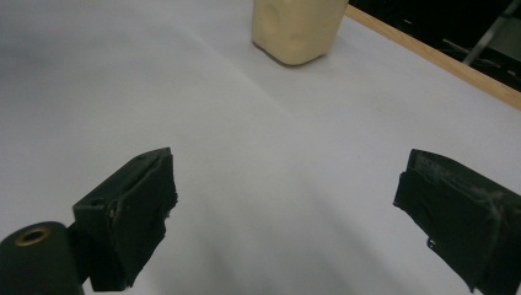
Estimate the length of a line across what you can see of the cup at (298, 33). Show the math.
Physical span ≈ 9.9 cm
Edges: (252, 33), (337, 33)
Apparent span = 337 − 252 = 85 px
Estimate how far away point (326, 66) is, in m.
0.324
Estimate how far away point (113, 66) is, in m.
0.274
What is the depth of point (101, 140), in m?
0.213
